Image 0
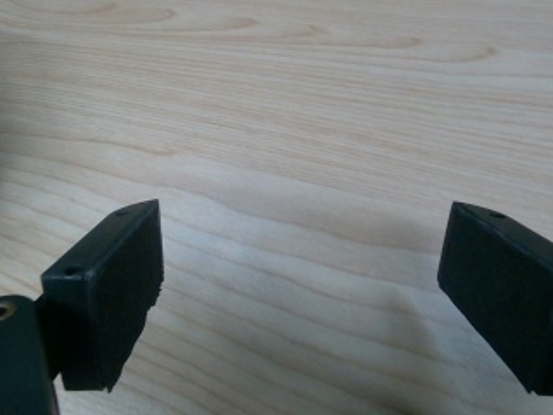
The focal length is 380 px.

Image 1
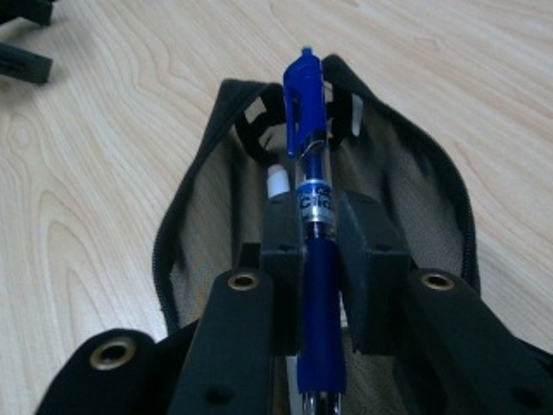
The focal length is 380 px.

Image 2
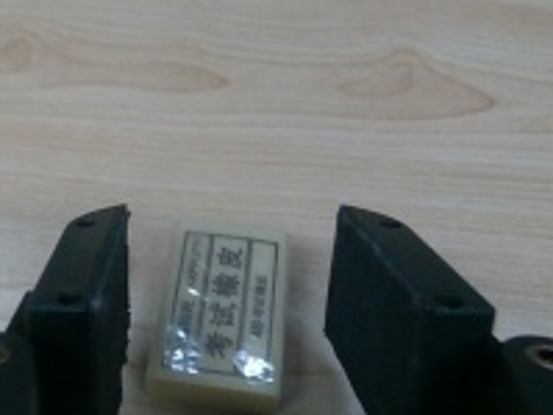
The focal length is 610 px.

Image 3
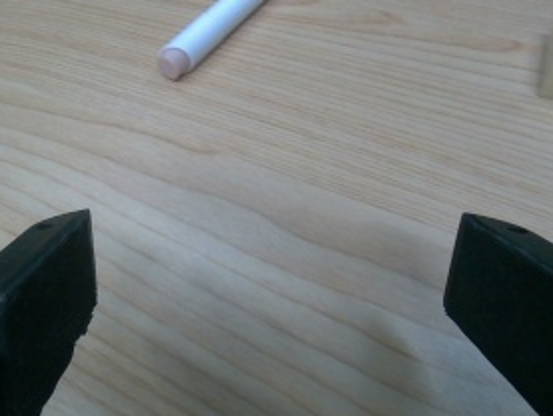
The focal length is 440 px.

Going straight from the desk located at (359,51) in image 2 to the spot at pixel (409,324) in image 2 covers 10.9cm.
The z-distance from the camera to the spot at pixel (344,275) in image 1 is 9.0cm.
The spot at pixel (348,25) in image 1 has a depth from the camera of 29.6cm.
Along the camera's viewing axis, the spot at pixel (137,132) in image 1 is 26.5cm out.
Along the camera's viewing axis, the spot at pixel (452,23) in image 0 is 18.7cm out.
